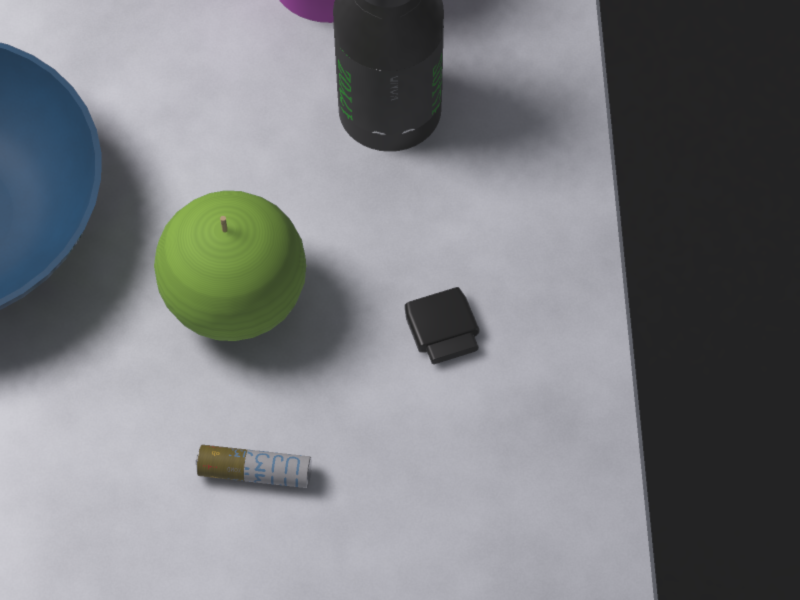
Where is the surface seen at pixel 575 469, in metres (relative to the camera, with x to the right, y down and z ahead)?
(0.079, 0.076, 0.911)

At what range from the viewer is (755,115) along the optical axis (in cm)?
196.7

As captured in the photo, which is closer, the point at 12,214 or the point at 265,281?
the point at 265,281

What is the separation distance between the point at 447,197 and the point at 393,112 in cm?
5.1

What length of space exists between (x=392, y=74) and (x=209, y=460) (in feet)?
0.648

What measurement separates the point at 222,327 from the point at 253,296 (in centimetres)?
2.2

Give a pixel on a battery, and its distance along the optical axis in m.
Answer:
(254, 466), 0.898 m

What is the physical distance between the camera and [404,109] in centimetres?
96.3

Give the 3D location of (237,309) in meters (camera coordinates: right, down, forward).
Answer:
(-0.072, 0.004, 0.899)

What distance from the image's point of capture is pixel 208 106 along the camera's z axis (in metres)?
1.007

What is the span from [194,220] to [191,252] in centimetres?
1.6

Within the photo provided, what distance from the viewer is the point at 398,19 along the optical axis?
91.4 cm

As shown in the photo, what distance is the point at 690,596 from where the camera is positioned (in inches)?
68.09

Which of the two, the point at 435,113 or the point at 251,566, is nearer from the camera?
the point at 251,566

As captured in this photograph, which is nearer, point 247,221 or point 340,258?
point 247,221

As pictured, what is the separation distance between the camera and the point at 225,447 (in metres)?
0.904

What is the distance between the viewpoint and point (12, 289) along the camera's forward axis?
939mm

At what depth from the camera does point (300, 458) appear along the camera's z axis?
2.952 feet
